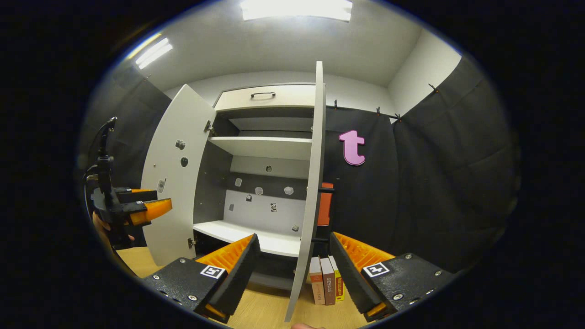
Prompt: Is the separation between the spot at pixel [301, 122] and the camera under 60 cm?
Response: Yes.

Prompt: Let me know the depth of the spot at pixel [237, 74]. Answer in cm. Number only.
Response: 97.1

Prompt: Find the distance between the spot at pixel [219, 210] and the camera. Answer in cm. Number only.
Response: 29.5

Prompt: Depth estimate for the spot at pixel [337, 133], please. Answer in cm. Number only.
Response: 43.2

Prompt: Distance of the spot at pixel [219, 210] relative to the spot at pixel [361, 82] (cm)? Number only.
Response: 124.7

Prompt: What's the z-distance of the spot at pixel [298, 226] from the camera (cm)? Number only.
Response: 28.5

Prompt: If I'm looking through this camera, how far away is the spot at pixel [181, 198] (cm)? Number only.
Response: 19.0

